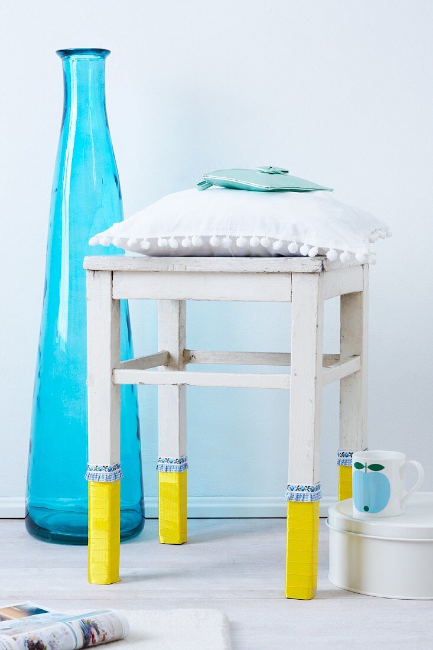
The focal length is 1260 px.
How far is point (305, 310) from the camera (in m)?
1.672
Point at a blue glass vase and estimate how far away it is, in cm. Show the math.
Position in the image: (68, 318)
Edges: (72, 540), (84, 52)
Size in the image = sqrt((84 - 72)**2 + (540 - 52)**2) = 488 px
Physical size ~ 76.6 cm
Distance from the camera = focal length * physical size / size in the image = 1260 * 76.6 / 488 = 197.8 cm
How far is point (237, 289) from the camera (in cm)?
170.4
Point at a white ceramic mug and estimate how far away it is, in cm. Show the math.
Position in the image: (381, 483)
Edges: (364, 516), (397, 451)
Size in the image = sqrt((397 - 364)**2 + (516 - 451)**2) = 73 px
Physical size ~ 9.9 cm
Distance from the camera = focal length * physical size / size in the image = 1260 * 9.9 / 73 = 170.9 cm
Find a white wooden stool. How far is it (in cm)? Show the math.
Position in the image: (175, 381)
Edges: (89, 578), (338, 261)
Size in the image = sqrt((338 - 89)**2 + (578 - 261)**2) = 403 px
Physical size ~ 55.7 cm
Distance from the camera = focal length * physical size / size in the image = 1260 * 55.7 / 403 = 174.1 cm
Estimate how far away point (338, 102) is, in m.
2.128
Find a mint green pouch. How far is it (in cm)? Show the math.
Position in the image: (259, 181)
Edges: (204, 176), (331, 188)
Size in the image = sqrt((331 - 204)**2 + (188 - 176)**2) = 128 px
Physical size ~ 17.7 cm
Distance from the camera = focal length * physical size / size in the image = 1260 * 17.7 / 128 = 174.2 cm
